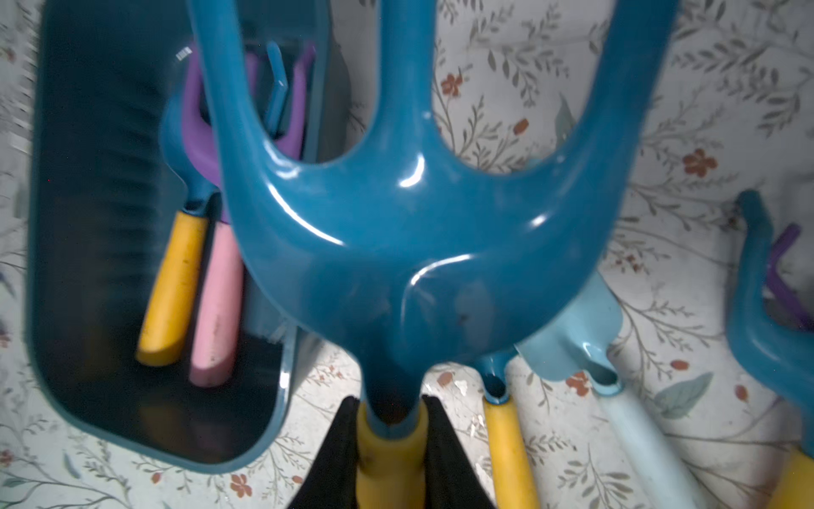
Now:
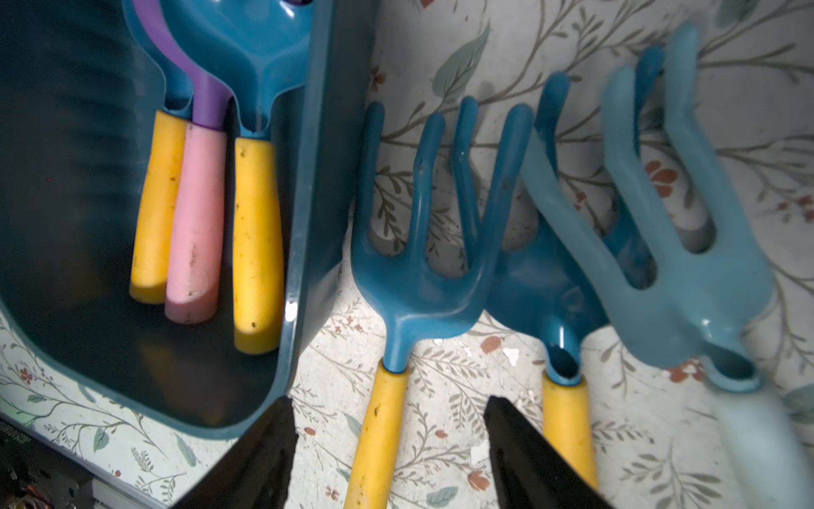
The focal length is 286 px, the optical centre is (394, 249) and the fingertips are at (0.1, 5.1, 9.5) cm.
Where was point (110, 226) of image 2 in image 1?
[126, 301]
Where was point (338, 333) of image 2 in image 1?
[322, 381]
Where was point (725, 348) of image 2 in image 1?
[599, 364]
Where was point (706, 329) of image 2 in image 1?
[586, 351]
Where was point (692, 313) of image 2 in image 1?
[577, 340]
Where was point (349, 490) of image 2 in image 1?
out of view
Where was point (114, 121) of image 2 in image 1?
[138, 218]
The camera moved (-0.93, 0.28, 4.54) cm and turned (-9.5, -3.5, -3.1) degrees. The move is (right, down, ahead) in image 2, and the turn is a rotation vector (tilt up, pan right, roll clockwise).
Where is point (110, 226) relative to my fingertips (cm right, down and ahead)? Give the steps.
Same point in image 1: (126, 301)
Lens distortion: small
Corrected for the turn = (126, 301) rotated by (9.5, 3.5, 3.1) degrees = (159, 238)
Disparity in x = 159 - 110 = 49 px
Pixels from centre = 159 - 394 = -235 px
Depth = (focal length * move right - pixels from centre * move ahead) / disparity = (286 * (-0.93) - (-235) * 4.54) / 49 = (-265.98 - (-1066.9)) / 49 = 800.92 / 49 = 16.3 cm
Right of the camera = (x - centre x) * depth / focal length = (110 - 394) * 16.3 / 286 = -16.2 cm
Down from the camera = (y - centre y) * depth / focal length = (226 - 249) * 16.3 / 286 = -1.3 cm
Offset = (right, down, depth) - fingertips = (-16.2, -1.3, 16.3) - (0.1, 5.1, 9.5) = (-16.3, -6.4, 6.8) cm
Would the fingertips close on that exact spot? no
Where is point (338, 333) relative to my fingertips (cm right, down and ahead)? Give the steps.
Same point in image 1: (322, 381)
Lens distortion: small, but non-square pixels can throw off triangulation
Estimated depth: about 16.9 cm
Right of the camera: about -3.3 cm
Down from the camera: about 4.6 cm
Offset = (right, down, depth) - fingertips = (-3.3, 4.6, 16.9) - (0.1, 5.1, 9.5) = (-3.4, -0.5, 7.4) cm
Would the fingertips close on that exact spot? no
